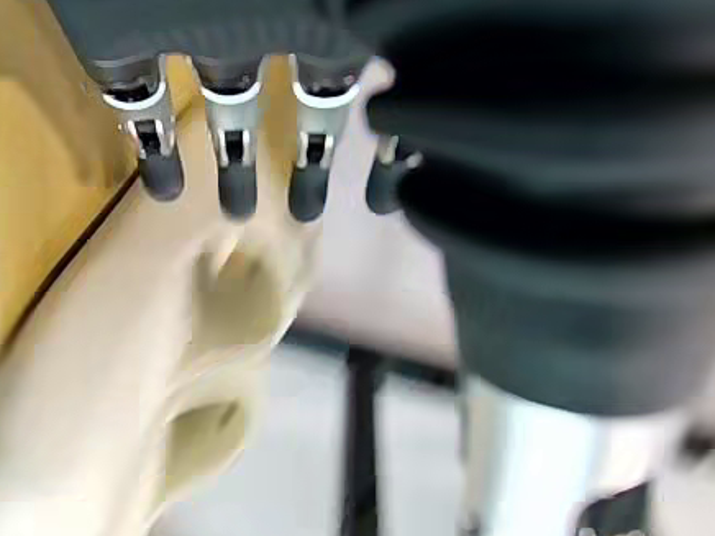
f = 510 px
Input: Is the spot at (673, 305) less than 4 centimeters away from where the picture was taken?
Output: no
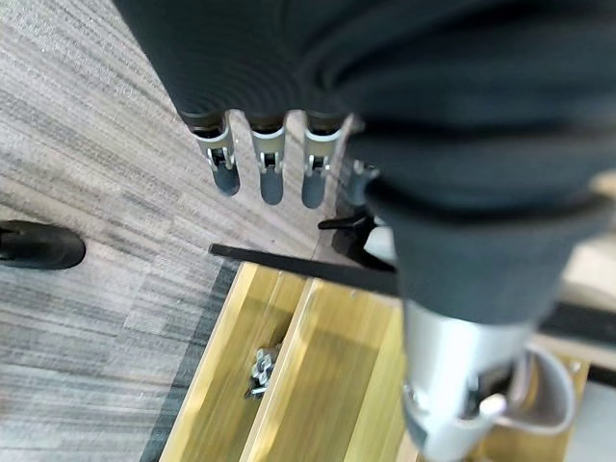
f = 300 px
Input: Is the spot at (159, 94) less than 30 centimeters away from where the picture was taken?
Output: no
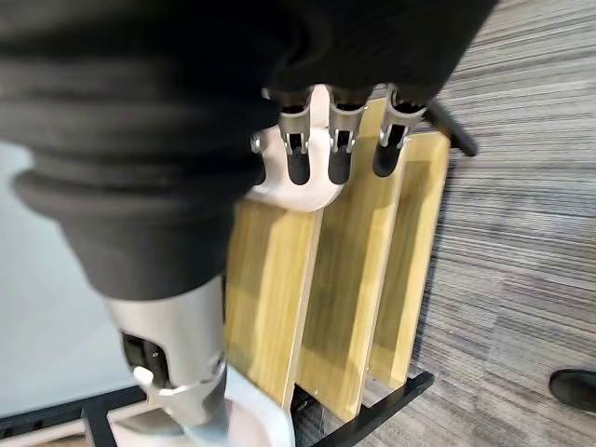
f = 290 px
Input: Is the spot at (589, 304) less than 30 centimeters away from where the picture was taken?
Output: no
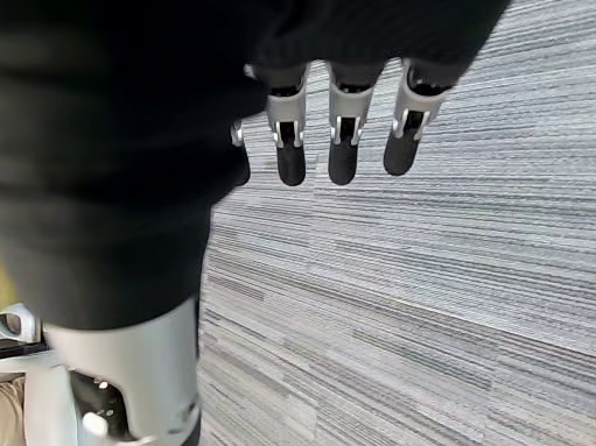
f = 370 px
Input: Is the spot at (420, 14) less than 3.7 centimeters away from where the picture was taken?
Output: no
